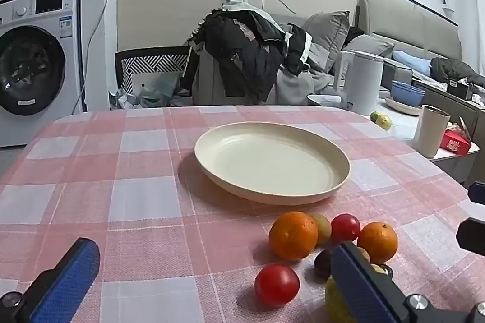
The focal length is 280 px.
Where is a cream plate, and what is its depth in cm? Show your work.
Location: (260, 161)
Edges: (195, 155), (349, 172)
Size in the image = √((349 - 195)² + (172 - 155)²) = 155 px
Actual size ≈ 19.3 cm
Depth = focal length × actual size / size in the image = 280 × 19.3 / 155 = 34.9 cm
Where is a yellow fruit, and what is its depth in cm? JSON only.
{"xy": [323, 224], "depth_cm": 22.9}
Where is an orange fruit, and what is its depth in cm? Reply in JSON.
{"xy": [293, 235], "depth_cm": 20.7}
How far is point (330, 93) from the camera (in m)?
1.361
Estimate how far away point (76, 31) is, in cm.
117.1
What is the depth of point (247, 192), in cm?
26.7
